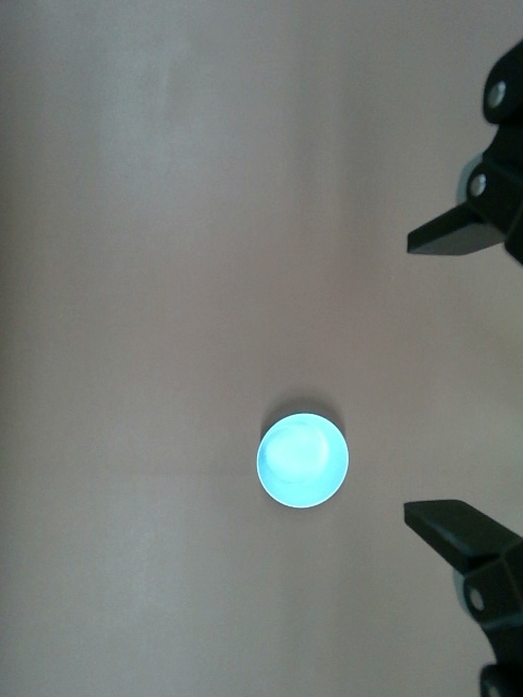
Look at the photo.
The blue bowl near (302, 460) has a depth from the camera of 57.6 cm.
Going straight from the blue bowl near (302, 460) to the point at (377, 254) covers 30.4 cm.
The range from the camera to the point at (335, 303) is 58.2 cm.
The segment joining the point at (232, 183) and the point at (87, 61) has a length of 23.7 cm.
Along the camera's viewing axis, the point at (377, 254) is 59.0 cm out.
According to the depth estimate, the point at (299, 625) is 57.6 cm from the camera.
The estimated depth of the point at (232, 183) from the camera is 56.2 cm.
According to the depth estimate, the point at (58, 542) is 53.2 cm from the camera.
